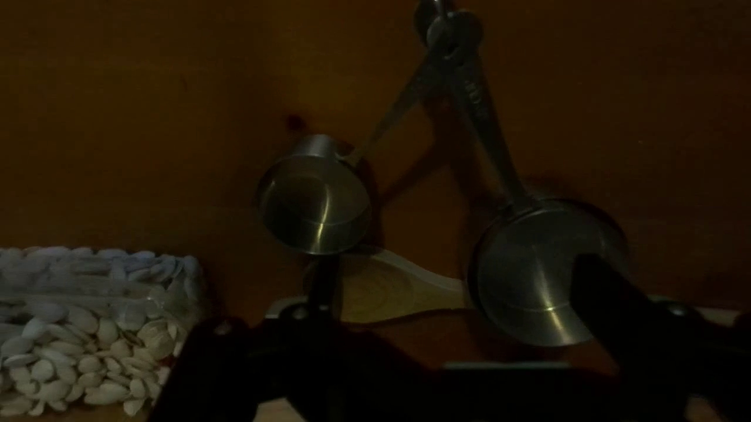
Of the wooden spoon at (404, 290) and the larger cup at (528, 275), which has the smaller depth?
The larger cup is closer to the camera.
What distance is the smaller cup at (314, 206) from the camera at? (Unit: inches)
I'd estimate 9.6 inches.
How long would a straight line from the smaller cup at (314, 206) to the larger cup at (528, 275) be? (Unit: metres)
0.121 metres or so.
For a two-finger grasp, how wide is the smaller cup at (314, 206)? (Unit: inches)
Close to 2.3 inches.
